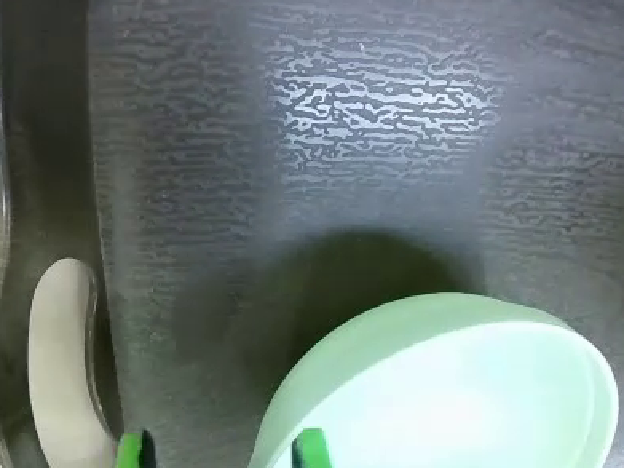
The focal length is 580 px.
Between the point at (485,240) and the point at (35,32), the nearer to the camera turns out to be the point at (35,32).
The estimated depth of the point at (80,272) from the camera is 0.153 m.
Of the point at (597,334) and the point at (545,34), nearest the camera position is the point at (545,34).
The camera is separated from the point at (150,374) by 0.171 m.
